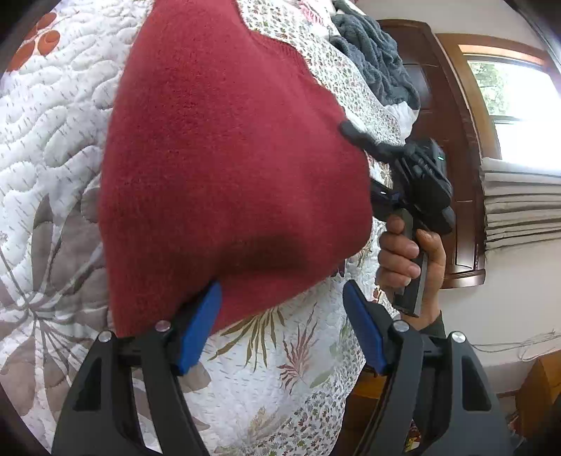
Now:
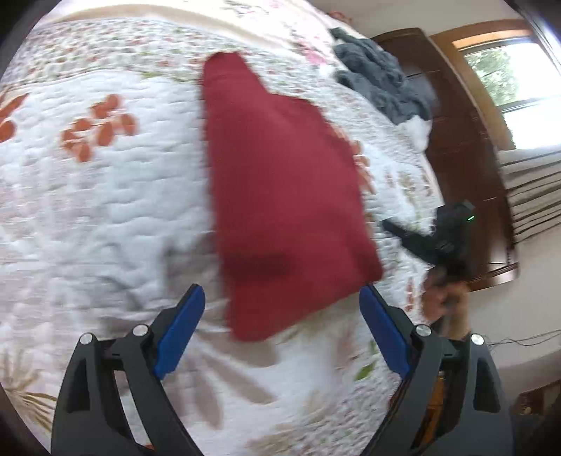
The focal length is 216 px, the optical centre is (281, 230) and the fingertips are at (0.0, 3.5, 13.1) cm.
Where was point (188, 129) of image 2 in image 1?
[121, 45]
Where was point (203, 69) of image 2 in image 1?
out of view
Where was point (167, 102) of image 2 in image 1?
[107, 16]
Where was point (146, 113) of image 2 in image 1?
[75, 27]
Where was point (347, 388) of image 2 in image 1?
[302, 398]
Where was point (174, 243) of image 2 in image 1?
[54, 204]
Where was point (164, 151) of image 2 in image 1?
[76, 71]
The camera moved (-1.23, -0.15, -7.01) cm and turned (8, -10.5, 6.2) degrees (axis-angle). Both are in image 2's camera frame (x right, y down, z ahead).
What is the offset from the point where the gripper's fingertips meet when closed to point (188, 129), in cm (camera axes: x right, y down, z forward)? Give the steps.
Same point in image 1: (121, 45)
Lens distortion: too large to triangulate
Depth ≈ 16.5 cm
Right of the camera ≈ -8.3 cm
Down from the camera ≈ -9.1 cm
Offset = (right, down, depth) − fingertips = (-8.3, -9.1, 16.5) − (0.0, 3.5, 13.1) = (-8.3, -12.6, 3.4) cm
If I closed now, would that point be between the fingertips? no
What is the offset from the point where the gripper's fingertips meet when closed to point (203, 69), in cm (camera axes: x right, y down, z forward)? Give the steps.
Same point in image 1: out of view, so can't triangulate
Depth ≈ 19.1 cm
Right of the camera ≈ -9.2 cm
Down from the camera ≈ -19.1 cm
Offset = (right, down, depth) − fingertips = (-9.2, -19.1, 19.1) − (0.0, 3.5, 13.1) = (-9.2, -22.6, 6.0) cm
If I closed now, would that point be between the fingertips? no
